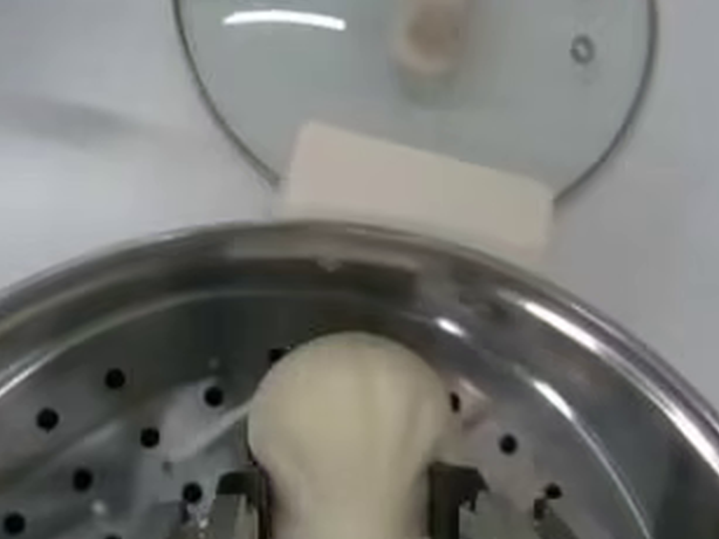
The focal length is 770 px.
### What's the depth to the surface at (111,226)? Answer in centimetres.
40.2 centimetres

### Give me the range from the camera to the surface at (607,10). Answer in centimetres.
47.3 centimetres

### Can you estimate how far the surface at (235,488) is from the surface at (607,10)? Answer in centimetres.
38.5 centimetres

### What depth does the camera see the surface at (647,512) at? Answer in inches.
10.0 inches

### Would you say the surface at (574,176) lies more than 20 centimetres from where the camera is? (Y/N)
Y

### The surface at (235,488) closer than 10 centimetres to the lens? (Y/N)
N

